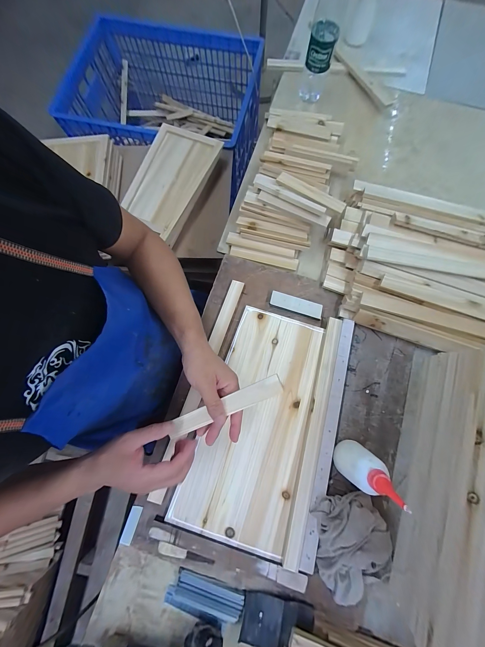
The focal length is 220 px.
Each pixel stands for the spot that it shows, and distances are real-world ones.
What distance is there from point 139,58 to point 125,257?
5.234ft

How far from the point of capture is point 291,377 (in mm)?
453

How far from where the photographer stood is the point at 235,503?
41.3 cm

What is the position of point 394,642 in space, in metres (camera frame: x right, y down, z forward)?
(0.263, 0.550, 0.387)

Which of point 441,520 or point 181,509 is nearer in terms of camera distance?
point 441,520

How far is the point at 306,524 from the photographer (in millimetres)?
401

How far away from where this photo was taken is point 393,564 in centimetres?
39.8

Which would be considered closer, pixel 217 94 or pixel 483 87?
pixel 483 87

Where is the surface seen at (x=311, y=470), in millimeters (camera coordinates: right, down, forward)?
(128, 274, 418)

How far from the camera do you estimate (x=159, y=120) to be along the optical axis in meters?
1.38

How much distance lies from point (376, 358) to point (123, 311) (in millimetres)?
481

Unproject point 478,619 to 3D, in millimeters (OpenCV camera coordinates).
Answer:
(268, 336, 255)

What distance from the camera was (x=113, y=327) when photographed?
0.27 m

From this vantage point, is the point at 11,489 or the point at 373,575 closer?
the point at 11,489

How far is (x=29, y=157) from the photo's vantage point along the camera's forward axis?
0.676 ft

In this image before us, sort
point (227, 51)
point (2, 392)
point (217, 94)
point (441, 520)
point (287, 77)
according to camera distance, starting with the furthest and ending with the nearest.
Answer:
1. point (217, 94)
2. point (227, 51)
3. point (287, 77)
4. point (441, 520)
5. point (2, 392)

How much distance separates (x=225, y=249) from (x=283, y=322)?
21.8 centimetres

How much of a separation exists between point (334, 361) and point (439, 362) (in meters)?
0.19

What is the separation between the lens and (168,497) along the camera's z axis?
0.42 m

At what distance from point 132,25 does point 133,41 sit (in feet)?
0.32

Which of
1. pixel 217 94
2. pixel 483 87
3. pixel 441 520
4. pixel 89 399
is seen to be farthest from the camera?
pixel 217 94

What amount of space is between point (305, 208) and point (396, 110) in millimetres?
463

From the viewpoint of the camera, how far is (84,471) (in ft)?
1.05
